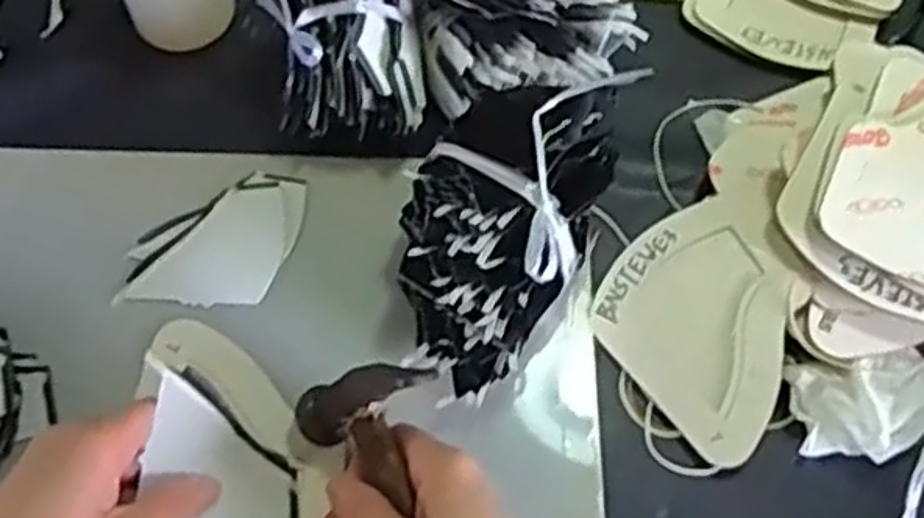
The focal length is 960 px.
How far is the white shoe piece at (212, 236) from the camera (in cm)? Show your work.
Endpoints: (112, 304), (305, 180)
Real span ≈ 12.7 cm
Span in the image = sqrt((305 - 112)^2 + (304 - 180)^2) = 229 px
Depth = focal length * real span / span in the image = 960 * 12.7 / 229 = 53.2 cm
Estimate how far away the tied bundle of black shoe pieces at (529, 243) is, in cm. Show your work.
Endpoints: (585, 80), (467, 399)
Real span ≈ 17.7 cm
Span in the image = sqrt((585 - 467)^2 + (399 - 80)^2) = 340 px
Depth = focal length * real span / span in the image = 960 * 17.7 / 340 = 50.0 cm
